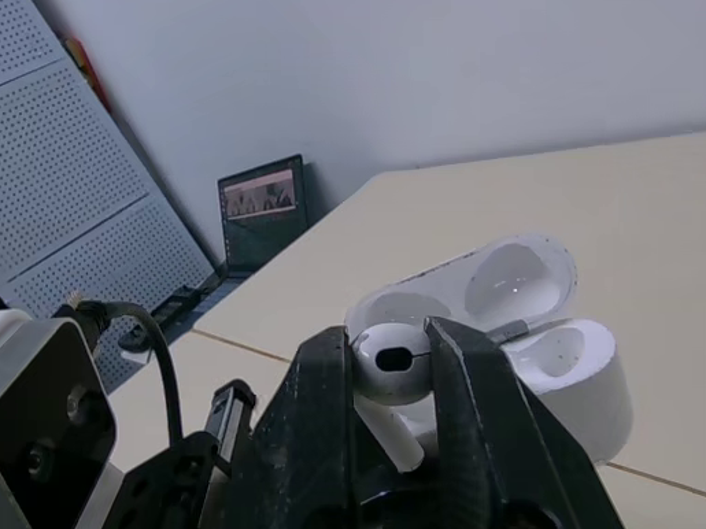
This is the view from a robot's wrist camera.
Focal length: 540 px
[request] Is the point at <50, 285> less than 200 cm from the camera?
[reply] yes
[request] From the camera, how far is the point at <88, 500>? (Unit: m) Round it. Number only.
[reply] 0.12
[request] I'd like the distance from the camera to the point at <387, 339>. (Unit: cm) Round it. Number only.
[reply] 9
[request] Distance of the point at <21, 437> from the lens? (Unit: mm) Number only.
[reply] 109
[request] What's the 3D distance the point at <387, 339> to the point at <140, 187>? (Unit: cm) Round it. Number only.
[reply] 119
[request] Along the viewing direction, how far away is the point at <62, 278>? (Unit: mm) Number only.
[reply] 1073
